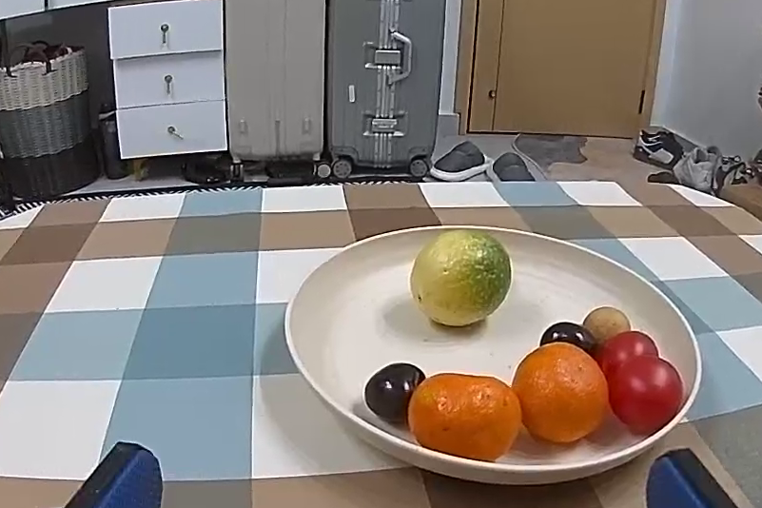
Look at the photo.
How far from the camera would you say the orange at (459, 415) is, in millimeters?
199mm

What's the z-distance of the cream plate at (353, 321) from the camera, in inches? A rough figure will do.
12in

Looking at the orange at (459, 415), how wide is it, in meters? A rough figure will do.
0.03m

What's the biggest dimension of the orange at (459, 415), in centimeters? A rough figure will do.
4cm

